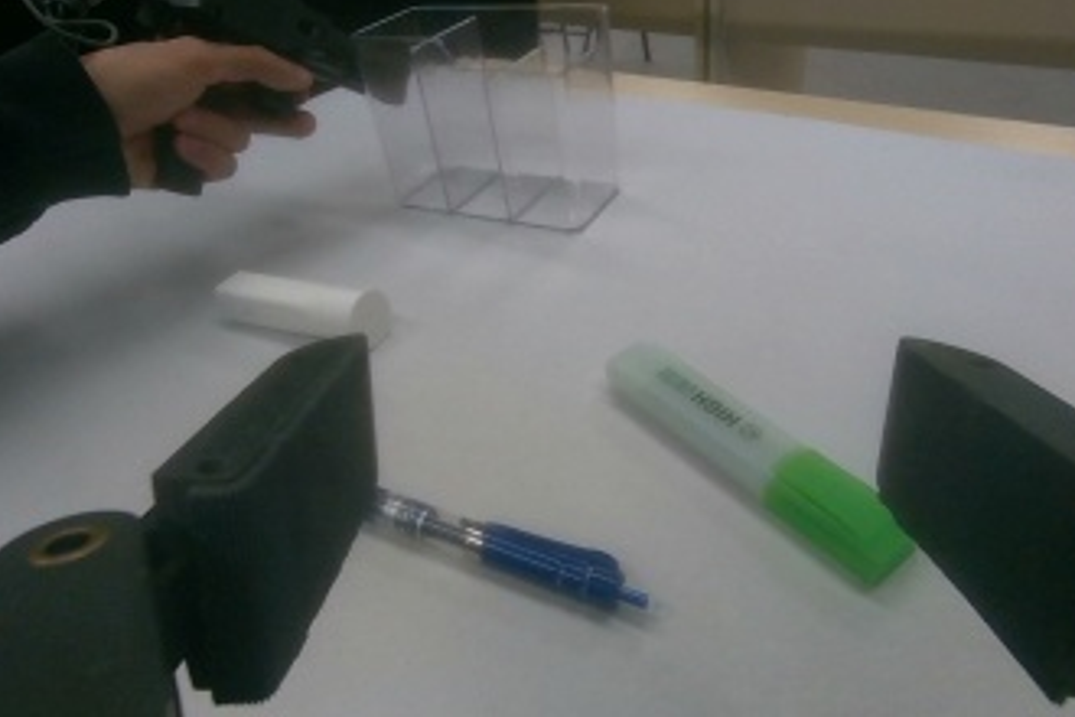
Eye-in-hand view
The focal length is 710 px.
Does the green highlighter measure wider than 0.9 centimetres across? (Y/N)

Y

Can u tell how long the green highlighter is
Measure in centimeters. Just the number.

11.6

